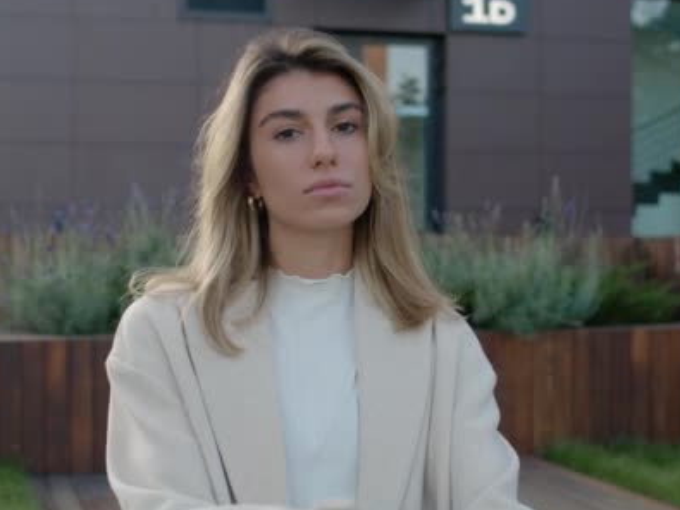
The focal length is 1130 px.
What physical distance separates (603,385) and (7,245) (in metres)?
3.35

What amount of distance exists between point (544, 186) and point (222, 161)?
363 inches

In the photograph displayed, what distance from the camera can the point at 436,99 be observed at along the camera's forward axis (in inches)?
429

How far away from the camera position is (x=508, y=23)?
1085cm

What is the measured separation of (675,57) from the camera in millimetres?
11909

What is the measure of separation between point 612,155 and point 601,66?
0.89 metres

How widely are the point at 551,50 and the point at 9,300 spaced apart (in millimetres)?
6824

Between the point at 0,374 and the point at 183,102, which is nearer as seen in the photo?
the point at 0,374

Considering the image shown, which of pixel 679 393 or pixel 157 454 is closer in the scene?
pixel 157 454

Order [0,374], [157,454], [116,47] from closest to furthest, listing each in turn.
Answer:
[157,454], [0,374], [116,47]

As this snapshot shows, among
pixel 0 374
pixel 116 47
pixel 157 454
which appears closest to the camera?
pixel 157 454

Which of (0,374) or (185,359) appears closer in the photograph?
(185,359)

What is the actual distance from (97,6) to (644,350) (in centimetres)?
630

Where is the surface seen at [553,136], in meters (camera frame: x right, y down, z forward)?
(2.07, -1.14, 10.98)

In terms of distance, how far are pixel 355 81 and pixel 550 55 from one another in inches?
371

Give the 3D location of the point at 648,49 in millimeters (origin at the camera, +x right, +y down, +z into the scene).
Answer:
(3199, -2137, 11791)

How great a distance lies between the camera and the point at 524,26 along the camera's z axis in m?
10.9

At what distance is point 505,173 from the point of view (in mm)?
10804

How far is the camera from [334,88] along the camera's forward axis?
190 centimetres

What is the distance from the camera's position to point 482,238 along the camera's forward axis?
674 cm

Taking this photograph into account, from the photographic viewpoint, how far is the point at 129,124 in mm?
10033

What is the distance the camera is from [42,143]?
988 centimetres

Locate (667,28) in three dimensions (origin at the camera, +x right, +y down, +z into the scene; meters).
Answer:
(3.40, -2.35, 11.80)
